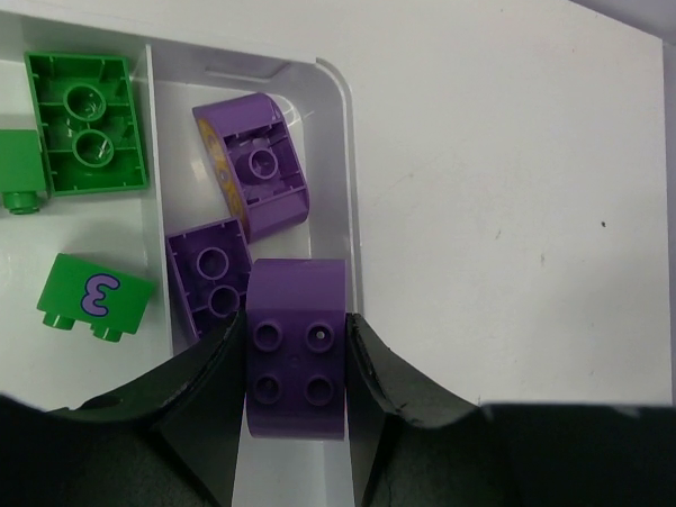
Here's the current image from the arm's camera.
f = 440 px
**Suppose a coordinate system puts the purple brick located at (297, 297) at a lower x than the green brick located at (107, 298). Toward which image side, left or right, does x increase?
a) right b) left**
b)

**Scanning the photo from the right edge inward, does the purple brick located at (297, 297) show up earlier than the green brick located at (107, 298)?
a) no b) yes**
b)

